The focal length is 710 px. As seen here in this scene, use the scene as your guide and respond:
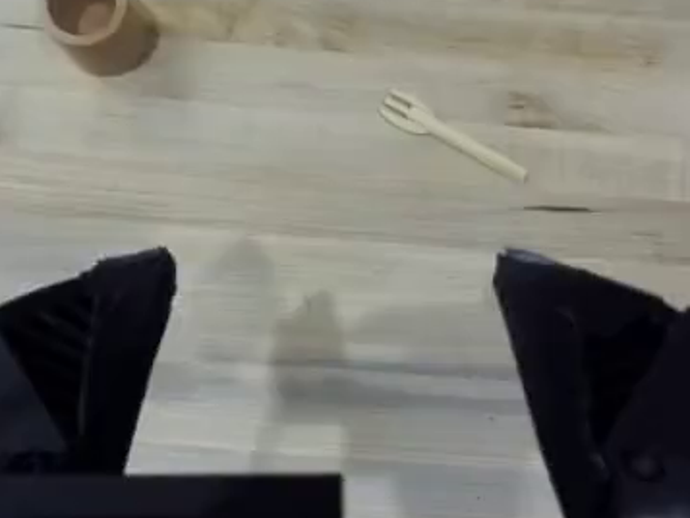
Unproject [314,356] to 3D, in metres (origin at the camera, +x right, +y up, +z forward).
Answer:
(-0.021, -0.066, 0.482)

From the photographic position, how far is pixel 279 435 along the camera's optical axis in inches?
18.70

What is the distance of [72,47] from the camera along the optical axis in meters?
0.444

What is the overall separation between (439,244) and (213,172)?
6.52 inches

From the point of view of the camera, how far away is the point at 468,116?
0.504 m

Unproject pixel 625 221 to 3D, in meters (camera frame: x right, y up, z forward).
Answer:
(0.198, 0.027, 0.503)

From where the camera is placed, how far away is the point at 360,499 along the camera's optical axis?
47.4 cm

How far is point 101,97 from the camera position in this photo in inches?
19.38

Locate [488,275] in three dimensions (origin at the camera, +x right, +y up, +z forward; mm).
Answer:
(99, -11, 493)

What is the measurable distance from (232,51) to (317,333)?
0.210 m

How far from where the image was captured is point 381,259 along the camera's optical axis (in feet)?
1.609

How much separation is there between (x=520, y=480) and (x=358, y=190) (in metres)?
0.222

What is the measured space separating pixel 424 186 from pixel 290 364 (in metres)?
0.154

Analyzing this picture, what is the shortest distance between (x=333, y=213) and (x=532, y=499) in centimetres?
23.2

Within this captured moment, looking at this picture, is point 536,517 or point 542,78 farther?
point 542,78

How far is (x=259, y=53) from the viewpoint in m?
0.501

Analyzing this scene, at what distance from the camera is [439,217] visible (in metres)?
0.496

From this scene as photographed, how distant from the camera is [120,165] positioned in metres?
0.488

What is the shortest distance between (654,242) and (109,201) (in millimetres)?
382
